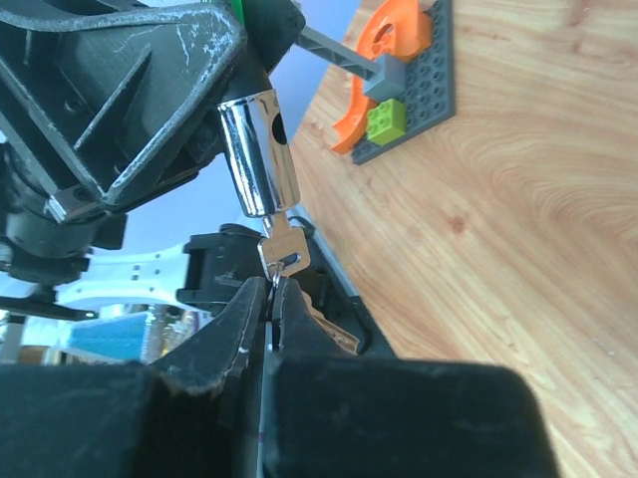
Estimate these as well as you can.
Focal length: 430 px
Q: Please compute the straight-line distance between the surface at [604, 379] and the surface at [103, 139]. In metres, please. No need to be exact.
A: Around 0.27 metres.
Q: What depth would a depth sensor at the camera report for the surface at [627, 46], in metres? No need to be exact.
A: Around 0.27 metres.
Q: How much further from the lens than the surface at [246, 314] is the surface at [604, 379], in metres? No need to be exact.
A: Around 0.14 metres.
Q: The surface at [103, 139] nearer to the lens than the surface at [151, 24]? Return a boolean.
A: False
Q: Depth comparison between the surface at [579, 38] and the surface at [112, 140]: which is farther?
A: The surface at [579, 38].
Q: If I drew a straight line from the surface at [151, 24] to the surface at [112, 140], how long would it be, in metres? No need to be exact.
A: Around 0.05 metres.
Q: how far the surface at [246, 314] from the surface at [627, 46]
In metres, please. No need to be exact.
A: Around 0.30 metres.
